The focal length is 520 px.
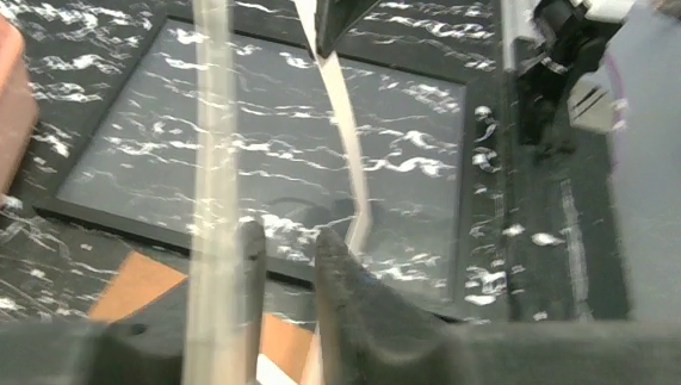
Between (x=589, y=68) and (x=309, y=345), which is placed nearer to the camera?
(x=309, y=345)

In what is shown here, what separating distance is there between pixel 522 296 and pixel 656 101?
15.22 inches

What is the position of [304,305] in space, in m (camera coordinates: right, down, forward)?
(-0.035, 0.107, 0.491)

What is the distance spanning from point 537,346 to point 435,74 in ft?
2.249

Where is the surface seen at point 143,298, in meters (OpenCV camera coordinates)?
(-0.183, 0.098, 0.468)

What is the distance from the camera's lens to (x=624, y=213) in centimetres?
61.0

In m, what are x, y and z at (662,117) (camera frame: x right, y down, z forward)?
(0.425, -0.100, 0.713)

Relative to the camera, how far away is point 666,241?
23.50 inches

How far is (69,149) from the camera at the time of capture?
21.37 inches

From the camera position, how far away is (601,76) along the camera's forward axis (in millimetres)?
742

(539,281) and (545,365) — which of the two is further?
(539,281)

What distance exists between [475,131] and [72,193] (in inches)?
18.47

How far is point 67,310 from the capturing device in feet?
1.480

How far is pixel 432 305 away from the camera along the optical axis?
50.4 centimetres

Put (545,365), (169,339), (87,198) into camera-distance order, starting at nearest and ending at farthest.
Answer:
(545,365), (169,339), (87,198)

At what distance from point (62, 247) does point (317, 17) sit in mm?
342

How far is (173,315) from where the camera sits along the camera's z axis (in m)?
0.082

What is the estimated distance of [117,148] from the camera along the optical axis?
0.556 m

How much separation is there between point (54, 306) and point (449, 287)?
37.4 centimetres

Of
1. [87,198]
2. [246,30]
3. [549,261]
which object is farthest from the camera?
[246,30]

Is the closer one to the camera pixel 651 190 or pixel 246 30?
pixel 651 190

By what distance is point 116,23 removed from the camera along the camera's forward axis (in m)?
0.666

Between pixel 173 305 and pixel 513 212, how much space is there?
549mm
